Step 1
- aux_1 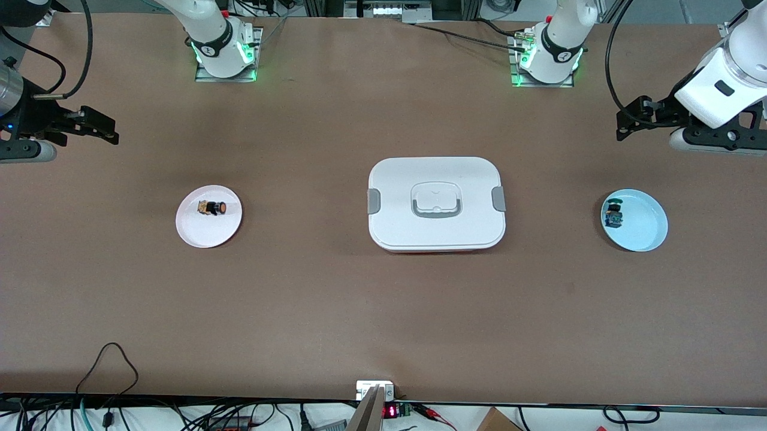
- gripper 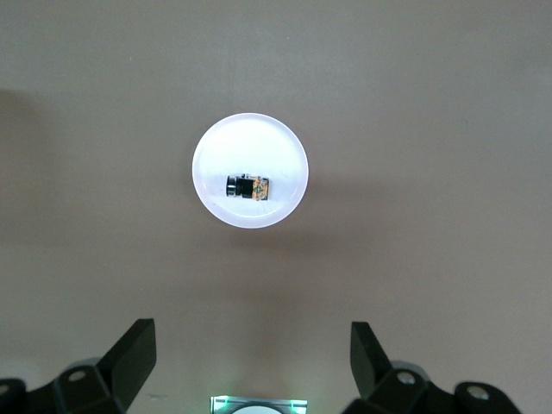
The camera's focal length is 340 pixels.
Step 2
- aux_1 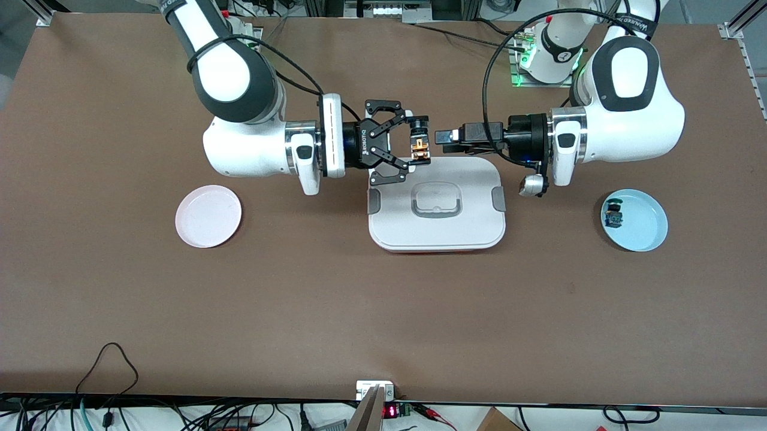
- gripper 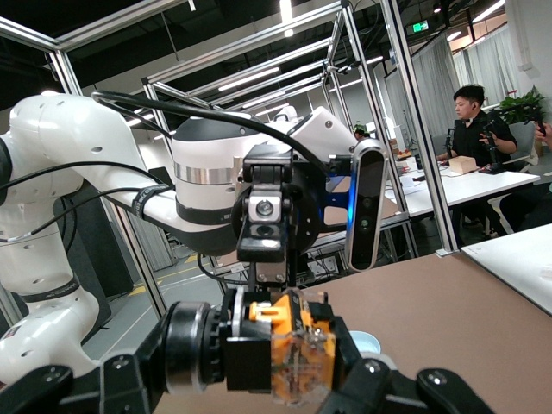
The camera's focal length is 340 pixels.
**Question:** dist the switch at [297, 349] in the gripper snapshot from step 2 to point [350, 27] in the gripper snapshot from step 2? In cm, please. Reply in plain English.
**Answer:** Looks like 191.3 centimeters.

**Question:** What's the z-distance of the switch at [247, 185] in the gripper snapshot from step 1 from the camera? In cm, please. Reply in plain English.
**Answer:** It's about 52.7 centimeters away.

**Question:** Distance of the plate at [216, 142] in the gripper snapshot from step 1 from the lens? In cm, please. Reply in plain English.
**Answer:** About 53.6 centimeters.

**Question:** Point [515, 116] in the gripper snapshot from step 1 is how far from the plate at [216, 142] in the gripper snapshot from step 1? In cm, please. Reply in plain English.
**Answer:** roughly 47.8 centimeters

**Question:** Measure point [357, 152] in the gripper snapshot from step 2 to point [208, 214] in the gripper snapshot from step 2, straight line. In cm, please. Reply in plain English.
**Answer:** Roughly 15.4 centimeters in a straight line.

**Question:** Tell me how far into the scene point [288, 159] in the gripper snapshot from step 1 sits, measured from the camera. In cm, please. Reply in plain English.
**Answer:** 54.3 centimeters or so.

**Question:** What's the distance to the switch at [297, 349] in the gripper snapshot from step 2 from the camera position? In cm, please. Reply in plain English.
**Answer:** Roughly 12.5 centimeters.

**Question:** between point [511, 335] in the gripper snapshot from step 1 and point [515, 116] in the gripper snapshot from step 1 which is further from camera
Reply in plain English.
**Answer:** Point [511, 335] in the gripper snapshot from step 1, by depth.

